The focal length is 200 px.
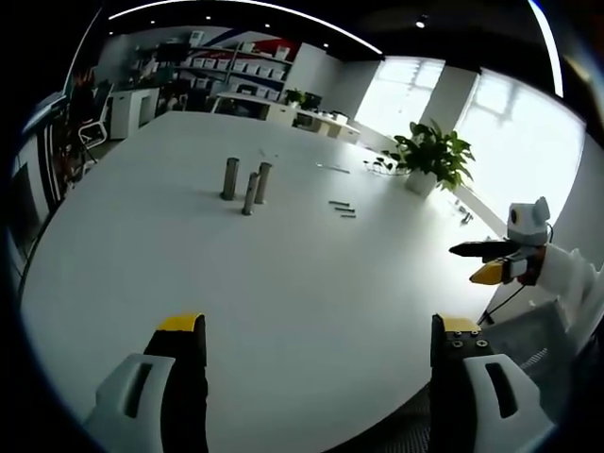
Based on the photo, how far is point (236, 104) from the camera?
3.701 metres

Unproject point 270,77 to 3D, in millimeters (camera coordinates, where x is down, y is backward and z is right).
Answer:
(-3993, -3999, -1149)

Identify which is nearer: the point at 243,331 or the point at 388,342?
the point at 243,331

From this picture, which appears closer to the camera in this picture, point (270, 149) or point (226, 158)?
point (226, 158)

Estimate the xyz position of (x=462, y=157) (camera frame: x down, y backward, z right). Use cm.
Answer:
(-31.9, -64.5, 64.1)

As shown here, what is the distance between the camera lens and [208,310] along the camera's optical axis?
153 mm

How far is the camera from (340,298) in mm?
222

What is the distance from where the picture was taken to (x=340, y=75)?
4238 millimetres

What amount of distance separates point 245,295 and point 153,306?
0.315 feet

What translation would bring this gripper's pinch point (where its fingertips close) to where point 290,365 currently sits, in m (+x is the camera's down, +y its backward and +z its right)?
(0.057, -0.027, -0.024)

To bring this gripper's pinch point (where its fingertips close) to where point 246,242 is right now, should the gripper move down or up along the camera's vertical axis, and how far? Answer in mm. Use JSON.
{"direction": "up", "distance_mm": 45}

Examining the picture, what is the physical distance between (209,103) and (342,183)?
14.113ft

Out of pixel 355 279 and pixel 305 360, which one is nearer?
pixel 305 360

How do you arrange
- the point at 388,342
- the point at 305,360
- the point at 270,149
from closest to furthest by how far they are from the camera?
the point at 305,360 < the point at 388,342 < the point at 270,149

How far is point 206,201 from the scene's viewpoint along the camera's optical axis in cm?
27.0

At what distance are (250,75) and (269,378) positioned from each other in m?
5.747

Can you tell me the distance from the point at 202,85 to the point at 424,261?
19.077ft

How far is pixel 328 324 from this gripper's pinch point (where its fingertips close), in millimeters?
84

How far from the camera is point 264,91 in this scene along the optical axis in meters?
4.198

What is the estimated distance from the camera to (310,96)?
3.243m

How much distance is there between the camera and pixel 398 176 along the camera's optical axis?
3.163 feet

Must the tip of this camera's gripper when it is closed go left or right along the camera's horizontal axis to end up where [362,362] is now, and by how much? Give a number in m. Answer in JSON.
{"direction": "right", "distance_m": 0.044}

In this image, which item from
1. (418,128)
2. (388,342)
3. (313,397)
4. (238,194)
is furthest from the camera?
(418,128)

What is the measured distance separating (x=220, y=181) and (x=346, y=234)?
245mm

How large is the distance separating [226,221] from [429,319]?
324mm

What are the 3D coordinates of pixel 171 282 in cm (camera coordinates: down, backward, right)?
(5.1, -15.6, -14.1)

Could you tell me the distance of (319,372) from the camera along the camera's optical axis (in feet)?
0.475
